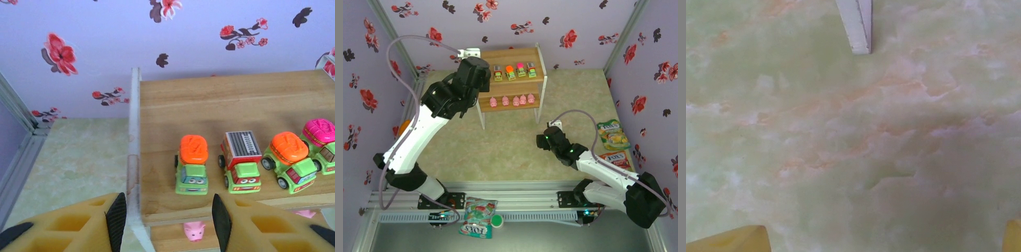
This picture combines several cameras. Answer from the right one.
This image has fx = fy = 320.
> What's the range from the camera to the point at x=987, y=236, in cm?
The depth is 17.0 cm.
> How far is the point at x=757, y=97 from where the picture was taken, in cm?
Approximately 22.3 cm.
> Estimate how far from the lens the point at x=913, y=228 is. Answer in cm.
Somewhere near 17.8 cm.
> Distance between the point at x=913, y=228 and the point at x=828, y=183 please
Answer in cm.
That's roughly 5.7 cm.
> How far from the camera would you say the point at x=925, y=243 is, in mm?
It's roughly 174 mm from the lens.
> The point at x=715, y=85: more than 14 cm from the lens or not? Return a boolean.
True
